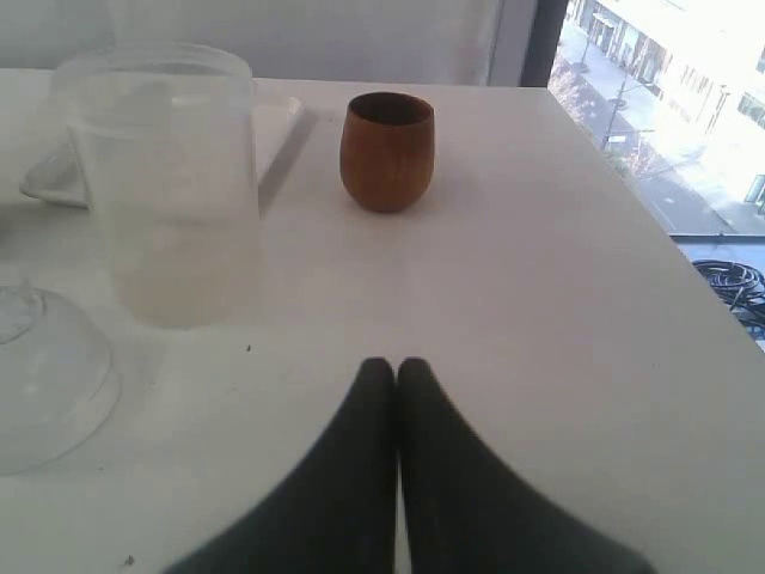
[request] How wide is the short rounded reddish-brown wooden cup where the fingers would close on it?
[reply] 2.8 inches
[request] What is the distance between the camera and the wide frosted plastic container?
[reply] 11.0 inches
